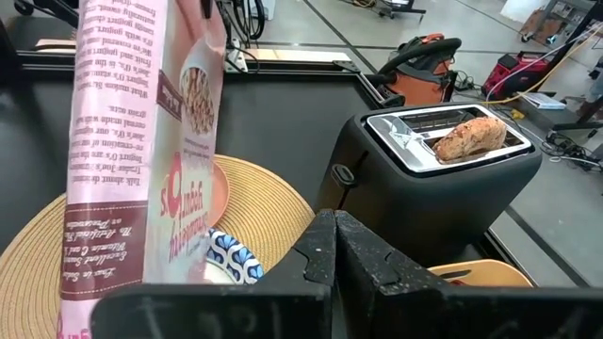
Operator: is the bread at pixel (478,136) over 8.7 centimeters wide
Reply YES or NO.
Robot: NO
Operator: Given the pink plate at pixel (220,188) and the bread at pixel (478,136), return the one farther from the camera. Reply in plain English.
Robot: Of the pair the pink plate at pixel (220,188) and the bread at pixel (478,136), the one farther out is the pink plate.
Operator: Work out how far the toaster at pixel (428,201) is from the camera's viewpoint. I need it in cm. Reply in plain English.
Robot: The toaster at pixel (428,201) is at a depth of 30.8 centimeters.
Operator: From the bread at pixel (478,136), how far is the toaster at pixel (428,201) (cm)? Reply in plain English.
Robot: The distance from the bread at pixel (478,136) to the toaster at pixel (428,201) is 9.7 centimeters.
